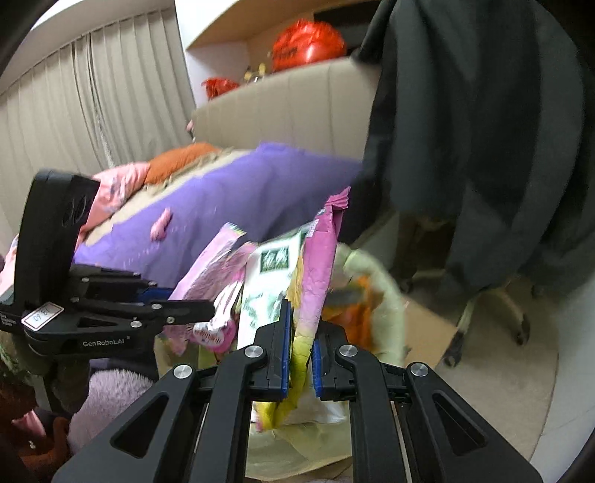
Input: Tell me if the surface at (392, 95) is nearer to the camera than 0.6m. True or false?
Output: True
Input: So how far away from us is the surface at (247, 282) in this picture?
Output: 18.8cm
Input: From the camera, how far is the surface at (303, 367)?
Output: 8.5cm
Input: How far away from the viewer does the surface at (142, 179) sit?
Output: 96.1cm
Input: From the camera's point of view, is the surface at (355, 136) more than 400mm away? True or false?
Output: True
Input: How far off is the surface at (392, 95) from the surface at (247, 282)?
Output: 49.9cm
